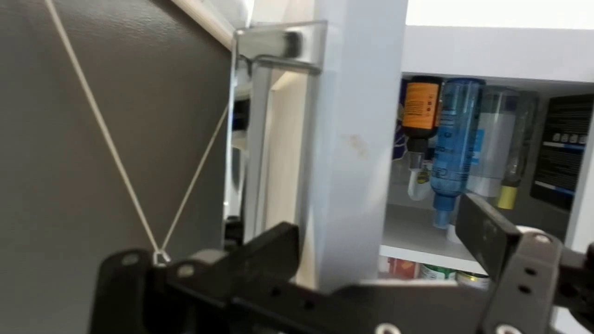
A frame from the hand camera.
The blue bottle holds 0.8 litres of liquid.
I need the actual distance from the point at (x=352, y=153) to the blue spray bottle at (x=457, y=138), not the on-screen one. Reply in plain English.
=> Straight-line distance, the point at (x=352, y=153) to the blue spray bottle at (x=457, y=138): 378 mm.
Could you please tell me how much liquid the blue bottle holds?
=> 0.8 litres
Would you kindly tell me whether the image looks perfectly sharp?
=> No, it looks somewhat soft and blurry.
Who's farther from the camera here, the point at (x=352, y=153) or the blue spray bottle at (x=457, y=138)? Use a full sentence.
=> Of the pair the point at (x=352, y=153) and the blue spray bottle at (x=457, y=138), the one farther out is the blue spray bottle.
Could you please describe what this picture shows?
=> A black gripper is in front of a pale panel with a handle, with bottles in a white shelf compartment on the right and a dark grey surface with a thin cord on the left.
